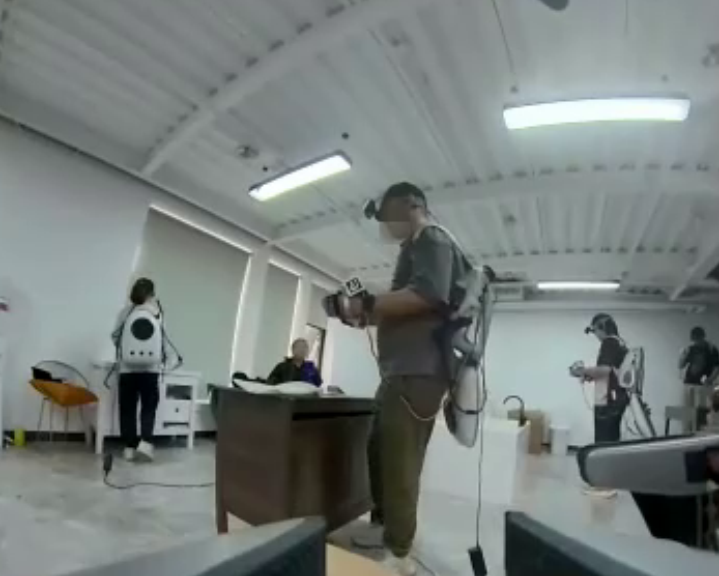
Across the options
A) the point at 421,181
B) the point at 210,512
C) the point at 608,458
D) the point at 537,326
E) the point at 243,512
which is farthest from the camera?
the point at 537,326

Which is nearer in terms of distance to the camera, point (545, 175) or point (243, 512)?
point (243, 512)

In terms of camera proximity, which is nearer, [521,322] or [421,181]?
[421,181]

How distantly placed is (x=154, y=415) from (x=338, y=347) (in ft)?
10.74

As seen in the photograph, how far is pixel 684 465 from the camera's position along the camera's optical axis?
97mm

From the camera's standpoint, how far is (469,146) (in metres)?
2.50

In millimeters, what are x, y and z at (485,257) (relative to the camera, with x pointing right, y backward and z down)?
(1772, -4277, -481)

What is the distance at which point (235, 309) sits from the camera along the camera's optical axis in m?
4.09

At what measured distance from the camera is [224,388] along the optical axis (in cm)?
124.9

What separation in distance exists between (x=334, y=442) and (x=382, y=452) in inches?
9.50

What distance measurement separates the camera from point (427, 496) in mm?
1871

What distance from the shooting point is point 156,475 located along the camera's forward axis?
1840 mm

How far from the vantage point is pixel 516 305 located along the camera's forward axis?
4.47 m

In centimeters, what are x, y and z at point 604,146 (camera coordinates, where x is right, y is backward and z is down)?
(184.1, -201.4, -124.7)

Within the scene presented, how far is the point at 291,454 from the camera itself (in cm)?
98.3

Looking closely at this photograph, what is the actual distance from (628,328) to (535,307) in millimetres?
1476

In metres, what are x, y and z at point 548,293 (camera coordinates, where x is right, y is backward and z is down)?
(2.854, -4.277, -0.029)

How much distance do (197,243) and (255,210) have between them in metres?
0.81

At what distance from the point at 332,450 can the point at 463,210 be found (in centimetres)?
297.0

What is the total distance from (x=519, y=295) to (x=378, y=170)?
2.97 m

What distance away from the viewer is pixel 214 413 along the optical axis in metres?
3.40

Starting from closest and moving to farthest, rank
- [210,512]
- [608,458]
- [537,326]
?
1. [608,458]
2. [210,512]
3. [537,326]
